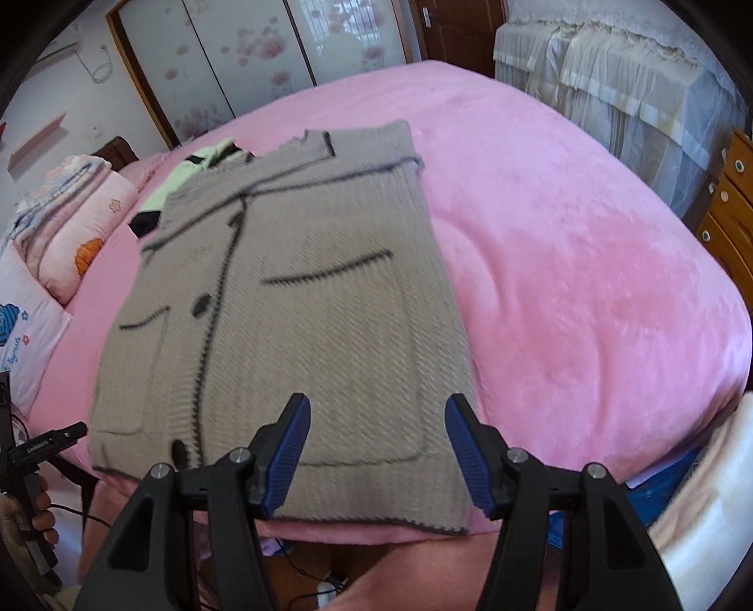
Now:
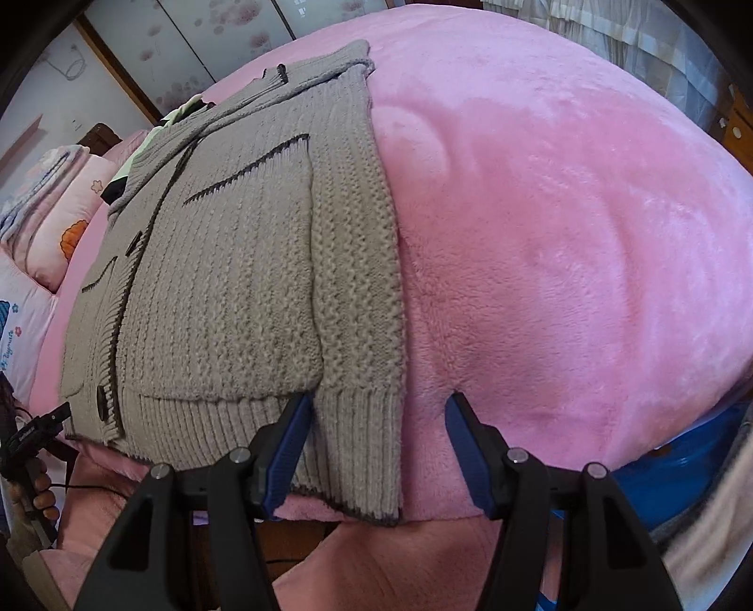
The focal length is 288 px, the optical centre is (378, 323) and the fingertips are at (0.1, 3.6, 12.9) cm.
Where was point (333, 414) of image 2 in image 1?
[433, 472]
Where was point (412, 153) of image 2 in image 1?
[474, 287]
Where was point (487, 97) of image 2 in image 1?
[524, 230]
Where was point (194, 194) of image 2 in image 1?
[275, 276]
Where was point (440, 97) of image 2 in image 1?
[488, 225]
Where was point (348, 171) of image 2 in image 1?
[434, 303]
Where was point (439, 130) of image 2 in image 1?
[490, 263]
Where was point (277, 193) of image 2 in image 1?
[377, 308]
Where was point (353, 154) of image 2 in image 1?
[434, 286]
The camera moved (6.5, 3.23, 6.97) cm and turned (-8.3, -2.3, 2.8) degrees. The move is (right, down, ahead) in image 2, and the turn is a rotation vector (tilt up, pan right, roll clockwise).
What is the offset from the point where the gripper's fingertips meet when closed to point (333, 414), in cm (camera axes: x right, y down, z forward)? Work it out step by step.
Same point in image 1: (433, 472)
Lens distortion: too large to triangulate
Estimated depth: about 10.7 cm
Right of the camera = (x - centre x) * depth / focal length = (333 - 378) * 10.7 / 288 = -1.7 cm
Down from the camera = (y - centre y) * depth / focal length = (414 - 323) * 10.7 / 288 = 3.4 cm
From the fingertips = (right, down, depth) - fingertips = (-1.7, 3.4, 10.7) - (0.1, 3.6, 12.9) = (-1.8, -0.2, -2.2) cm
If I closed now, would that point be between the fingertips? yes
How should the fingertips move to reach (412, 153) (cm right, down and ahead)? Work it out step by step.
Same point in image 1: (474, 287)
Lens distortion: too large to triangulate
Estimated depth: about 14.1 cm
Right of the camera: about 1.9 cm
Down from the camera: about -9.6 cm
From the fingertips = (right, down, depth) - fingertips = (1.9, -9.6, 14.1) - (0.1, 3.6, 12.9) = (1.8, -13.2, 1.2) cm
If I closed now, would that point be between the fingertips? no
